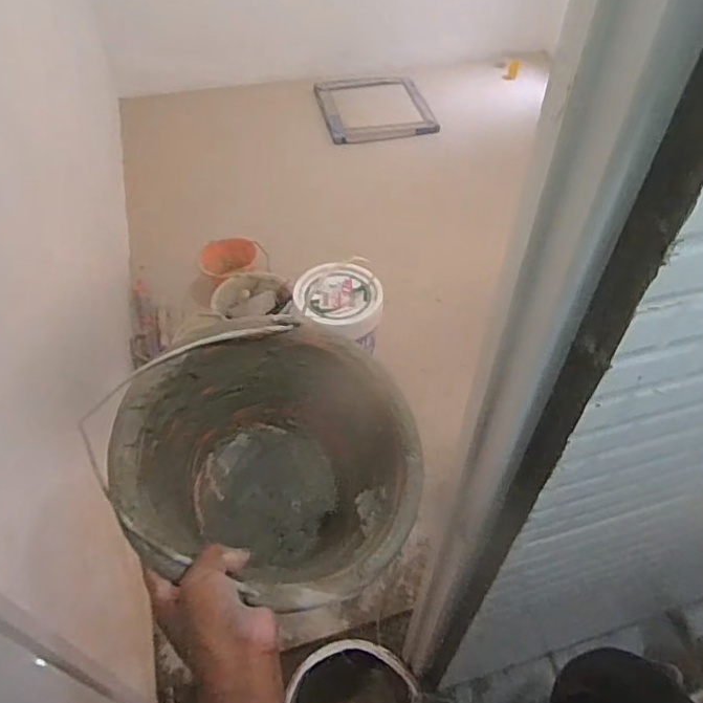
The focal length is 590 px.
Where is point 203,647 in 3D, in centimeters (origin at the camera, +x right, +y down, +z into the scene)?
(-9.6, 19.3, 38.9)

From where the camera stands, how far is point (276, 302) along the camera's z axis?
2.205m

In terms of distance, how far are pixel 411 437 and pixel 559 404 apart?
0.579 ft

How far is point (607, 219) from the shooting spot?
432 millimetres

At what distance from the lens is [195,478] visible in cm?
63.2

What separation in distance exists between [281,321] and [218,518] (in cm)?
22.5

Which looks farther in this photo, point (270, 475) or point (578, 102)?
point (270, 475)

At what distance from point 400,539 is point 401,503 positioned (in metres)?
0.029

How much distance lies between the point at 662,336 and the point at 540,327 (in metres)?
0.104

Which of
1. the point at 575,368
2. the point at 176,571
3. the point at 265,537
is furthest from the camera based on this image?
the point at 265,537

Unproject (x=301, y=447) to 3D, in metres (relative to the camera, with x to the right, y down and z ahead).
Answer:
(-0.056, 0.107, 0.663)

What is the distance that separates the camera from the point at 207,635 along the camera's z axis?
0.393 meters

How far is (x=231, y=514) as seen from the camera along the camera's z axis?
628mm

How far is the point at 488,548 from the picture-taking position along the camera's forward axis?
83.9 centimetres

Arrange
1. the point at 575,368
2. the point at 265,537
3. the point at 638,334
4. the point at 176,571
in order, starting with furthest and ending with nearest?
the point at 265,537 > the point at 575,368 > the point at 638,334 > the point at 176,571

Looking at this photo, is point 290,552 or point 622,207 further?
point 290,552

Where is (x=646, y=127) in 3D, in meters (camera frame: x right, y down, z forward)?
(0.190, -0.144, 0.373)

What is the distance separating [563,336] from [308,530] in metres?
0.327

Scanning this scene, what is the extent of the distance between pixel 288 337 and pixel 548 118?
28.7 centimetres

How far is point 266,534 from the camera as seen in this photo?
2.042 ft

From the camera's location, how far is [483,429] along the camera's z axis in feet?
2.262

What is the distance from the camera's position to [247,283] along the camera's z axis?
2.071 meters

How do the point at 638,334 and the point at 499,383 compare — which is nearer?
the point at 638,334
